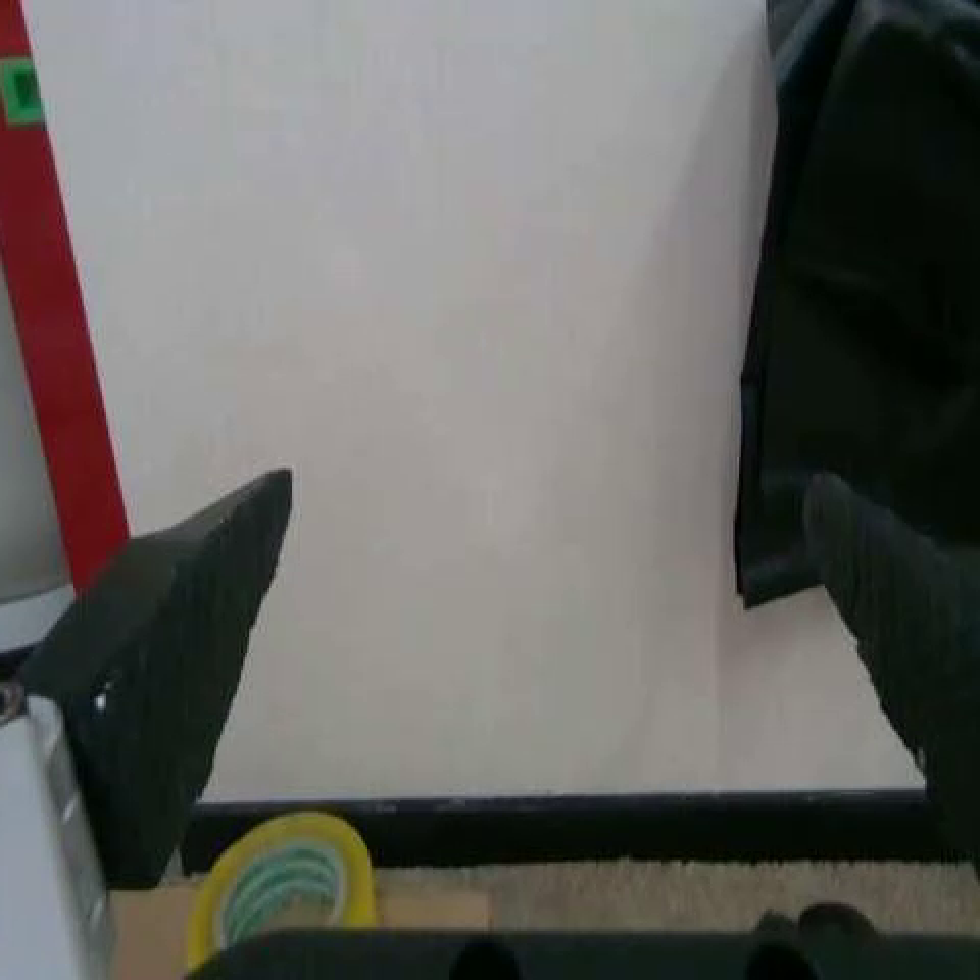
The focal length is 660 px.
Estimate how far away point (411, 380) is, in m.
0.465
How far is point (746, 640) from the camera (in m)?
0.511
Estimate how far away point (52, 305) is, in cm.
63.5
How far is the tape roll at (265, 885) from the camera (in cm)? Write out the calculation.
Physical size ≈ 11.7 cm
Edge pixels: (194, 903), (369, 861)
Apparent size = sqrt((369 - 194)^2 + (903 - 861)^2) = 180 px
Distance = focal length * physical size / apparent size = 660 * 11.7 / 180 = 42.9 cm
